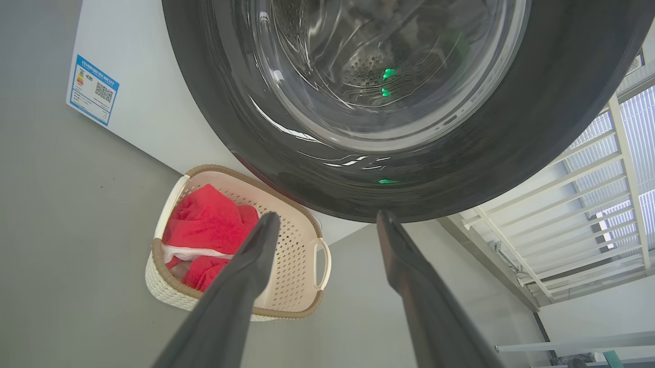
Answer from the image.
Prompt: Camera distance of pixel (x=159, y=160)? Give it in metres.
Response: I'd estimate 0.466 metres.

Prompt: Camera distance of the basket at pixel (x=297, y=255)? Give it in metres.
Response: I'd estimate 0.573 metres.

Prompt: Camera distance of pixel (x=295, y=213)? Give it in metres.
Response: I'd estimate 0.537 metres.

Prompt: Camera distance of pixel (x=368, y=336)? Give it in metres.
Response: I'd estimate 0.721 metres.

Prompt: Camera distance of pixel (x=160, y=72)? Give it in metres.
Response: I'd estimate 0.367 metres.

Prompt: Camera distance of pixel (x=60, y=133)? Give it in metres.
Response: I'd estimate 0.371 metres.

